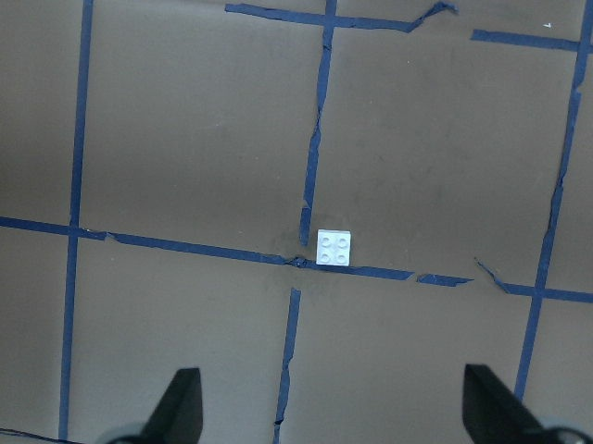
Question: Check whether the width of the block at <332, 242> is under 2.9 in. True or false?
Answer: true

